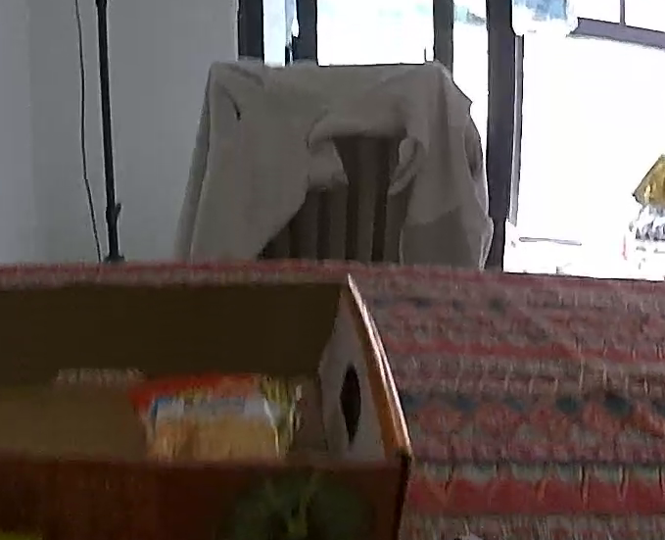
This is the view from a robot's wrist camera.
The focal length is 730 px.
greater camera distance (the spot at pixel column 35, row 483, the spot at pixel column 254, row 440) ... the spot at pixel column 254, row 440
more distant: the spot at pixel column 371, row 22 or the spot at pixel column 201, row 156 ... the spot at pixel column 371, row 22
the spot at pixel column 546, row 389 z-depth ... 485 millimeters
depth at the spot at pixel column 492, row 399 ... 468 millimeters
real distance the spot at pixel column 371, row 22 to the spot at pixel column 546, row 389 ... 1852 millimeters
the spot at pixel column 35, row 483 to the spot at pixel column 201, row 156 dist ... 1146 millimeters
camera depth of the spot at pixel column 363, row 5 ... 2126 millimeters
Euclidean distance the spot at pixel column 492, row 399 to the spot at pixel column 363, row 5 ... 1881 millimeters
